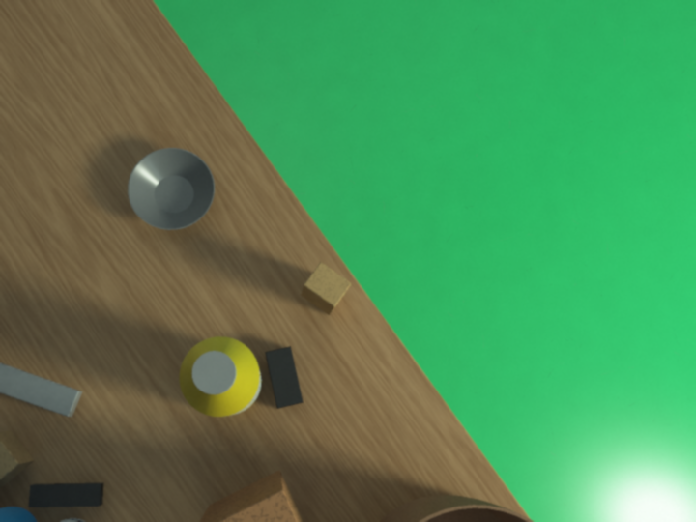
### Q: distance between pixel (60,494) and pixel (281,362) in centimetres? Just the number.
23

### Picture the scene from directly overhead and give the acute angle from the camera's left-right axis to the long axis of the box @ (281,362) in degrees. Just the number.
77

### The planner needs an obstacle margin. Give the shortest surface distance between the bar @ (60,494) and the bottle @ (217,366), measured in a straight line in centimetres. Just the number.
11

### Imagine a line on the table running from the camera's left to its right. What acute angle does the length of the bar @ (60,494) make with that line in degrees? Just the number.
0

